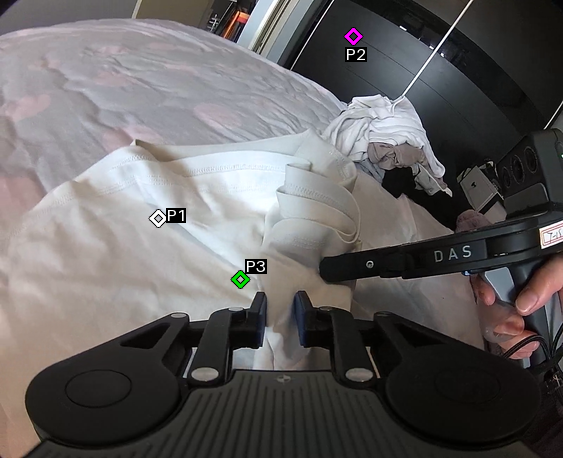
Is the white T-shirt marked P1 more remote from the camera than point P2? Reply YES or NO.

NO

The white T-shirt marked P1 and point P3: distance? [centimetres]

7.7 cm

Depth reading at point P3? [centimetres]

18.9 cm

